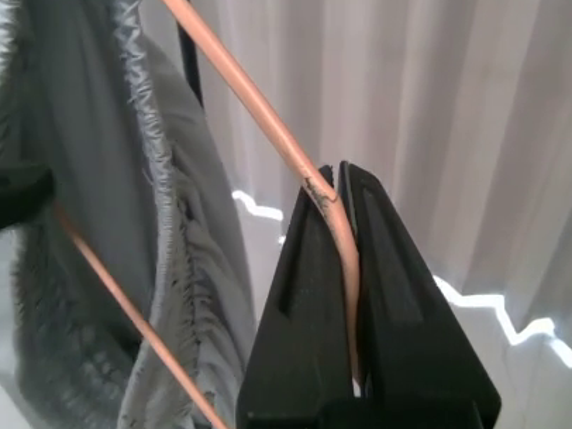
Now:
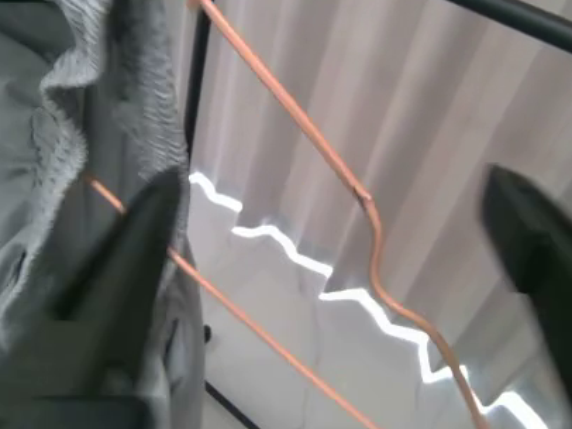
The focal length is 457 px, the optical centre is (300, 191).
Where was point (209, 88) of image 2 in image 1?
[221, 112]
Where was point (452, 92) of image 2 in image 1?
[463, 51]
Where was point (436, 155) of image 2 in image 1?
[463, 119]
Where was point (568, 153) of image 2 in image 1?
out of view
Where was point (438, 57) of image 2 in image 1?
[439, 20]
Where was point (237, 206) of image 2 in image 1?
[278, 215]
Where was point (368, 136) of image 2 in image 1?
[389, 117]
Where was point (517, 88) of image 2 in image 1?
[530, 29]
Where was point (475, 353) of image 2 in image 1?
[558, 304]
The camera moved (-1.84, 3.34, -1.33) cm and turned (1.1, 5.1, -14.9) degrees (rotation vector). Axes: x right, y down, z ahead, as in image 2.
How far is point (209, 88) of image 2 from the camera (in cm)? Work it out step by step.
Same point in image 1: (221, 112)
Lens distortion: small
Without the rotation = (221, 112) rotated by (-1.1, -5.1, 14.9) degrees = (202, 96)
Shift in y = 96 - 88 = 8 px, too small to triangulate
Depth ≈ 154.8 cm
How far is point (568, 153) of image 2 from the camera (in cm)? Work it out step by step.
Same point in image 1: out of view, so can't triangulate
Depth ≈ 100.8 cm
